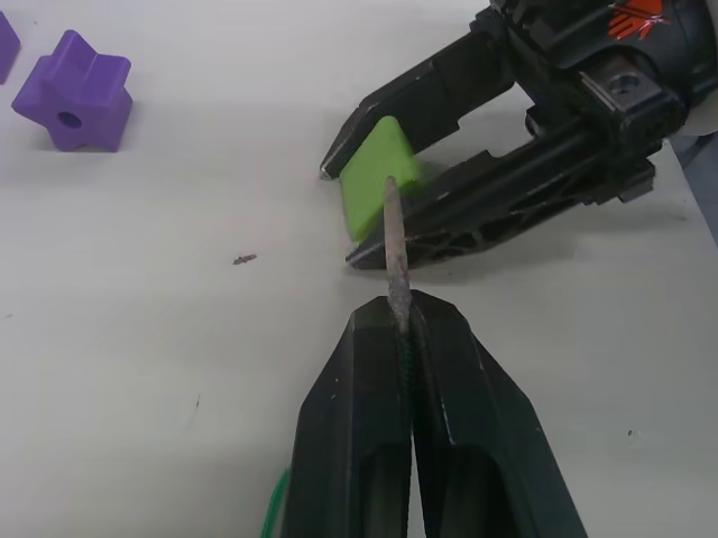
- the spot at pixel <379, 319> depth: 8.1 centimeters
- the spot at pixel <201, 429> depth value: 11.1 centimeters
- the spot at pixel <55, 107> camera distance: 14.5 centimeters
